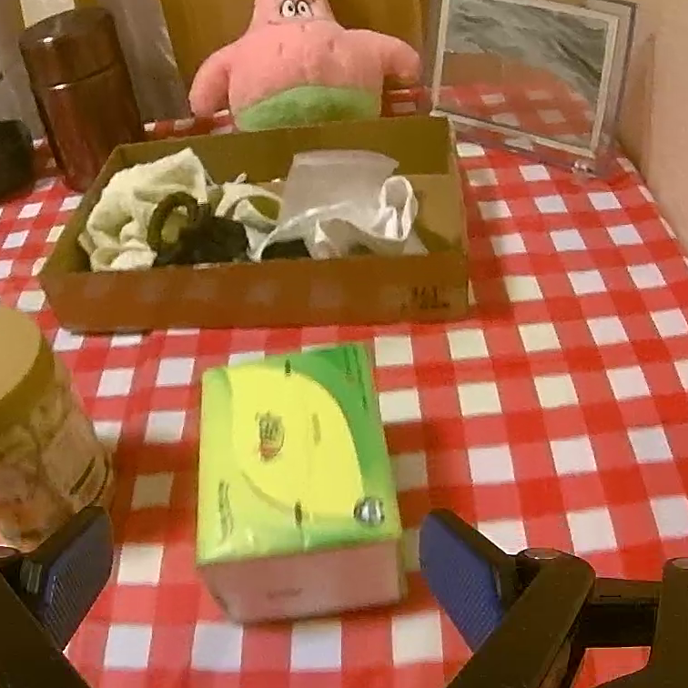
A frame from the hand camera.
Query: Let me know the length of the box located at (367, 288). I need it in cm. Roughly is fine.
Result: 36 centimeters, roughly.
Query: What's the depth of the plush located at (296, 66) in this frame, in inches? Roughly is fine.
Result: About 25 inches.
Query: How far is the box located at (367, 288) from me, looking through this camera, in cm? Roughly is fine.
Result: 49 centimeters.
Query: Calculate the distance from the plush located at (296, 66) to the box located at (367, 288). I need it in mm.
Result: Approximately 276 millimeters.
